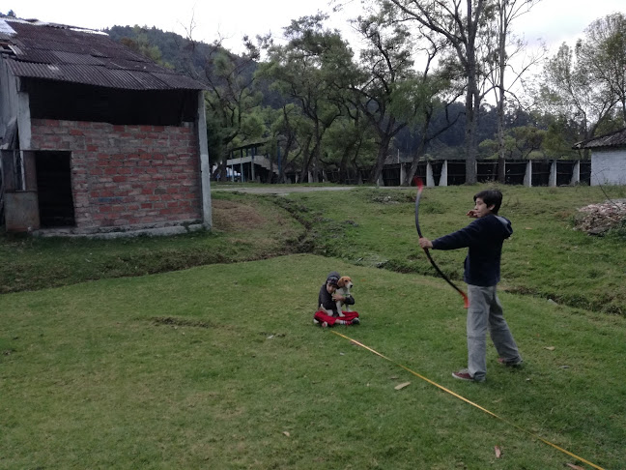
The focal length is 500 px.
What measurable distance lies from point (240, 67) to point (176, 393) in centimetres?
3365

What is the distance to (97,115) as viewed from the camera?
11.4 m

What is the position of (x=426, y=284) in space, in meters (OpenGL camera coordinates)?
(1.96, -0.86, -8.68)

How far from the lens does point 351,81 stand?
92.8 feet

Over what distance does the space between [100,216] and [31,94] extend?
2879 millimetres

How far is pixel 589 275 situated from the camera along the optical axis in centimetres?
821

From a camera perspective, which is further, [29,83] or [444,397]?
[29,83]

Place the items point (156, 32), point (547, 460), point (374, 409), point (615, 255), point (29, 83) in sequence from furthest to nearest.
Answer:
point (156, 32)
point (29, 83)
point (615, 255)
point (374, 409)
point (547, 460)

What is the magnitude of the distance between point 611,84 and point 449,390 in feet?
110

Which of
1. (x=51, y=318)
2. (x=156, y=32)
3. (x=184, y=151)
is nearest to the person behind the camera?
(x=51, y=318)

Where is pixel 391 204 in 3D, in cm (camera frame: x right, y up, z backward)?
(250, 97, -1596)

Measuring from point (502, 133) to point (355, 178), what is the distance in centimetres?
1424

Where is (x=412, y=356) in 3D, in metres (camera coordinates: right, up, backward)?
(1.05, -1.28, -5.29)

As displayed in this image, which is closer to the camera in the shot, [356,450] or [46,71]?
[356,450]

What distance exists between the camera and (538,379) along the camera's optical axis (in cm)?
470

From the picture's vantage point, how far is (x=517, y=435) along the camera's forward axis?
3.75 metres

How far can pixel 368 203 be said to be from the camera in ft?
52.7

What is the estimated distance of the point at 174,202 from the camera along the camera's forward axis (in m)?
12.4

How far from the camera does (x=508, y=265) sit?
30.3 feet

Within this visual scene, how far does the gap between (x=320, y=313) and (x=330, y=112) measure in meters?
29.1

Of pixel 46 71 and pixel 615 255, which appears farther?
pixel 46 71

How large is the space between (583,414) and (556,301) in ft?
13.1

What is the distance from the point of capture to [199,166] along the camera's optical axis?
12.7 meters
